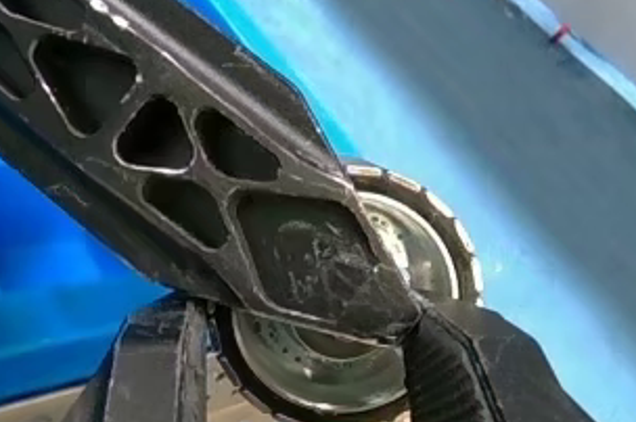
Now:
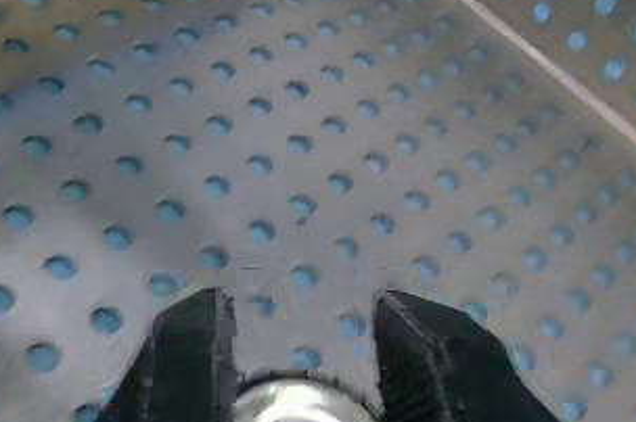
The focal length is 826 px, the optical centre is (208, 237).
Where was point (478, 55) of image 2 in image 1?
out of view
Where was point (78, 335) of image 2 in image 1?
out of view
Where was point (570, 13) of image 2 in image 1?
out of view
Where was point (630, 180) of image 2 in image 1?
out of view
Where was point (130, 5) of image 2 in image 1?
out of view
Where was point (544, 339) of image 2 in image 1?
out of view
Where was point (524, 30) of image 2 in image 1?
out of view
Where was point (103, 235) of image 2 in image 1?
out of view
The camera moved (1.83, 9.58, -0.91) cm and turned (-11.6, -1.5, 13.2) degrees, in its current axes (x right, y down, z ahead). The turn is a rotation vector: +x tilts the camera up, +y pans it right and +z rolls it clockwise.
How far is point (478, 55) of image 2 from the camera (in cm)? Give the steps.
Same point in image 1: out of view, so can't triangulate
Depth by eye: about 25.8 cm
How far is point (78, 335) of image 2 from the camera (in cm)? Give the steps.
Same point in image 1: out of view, so can't triangulate
Depth by eye: about 16.0 cm
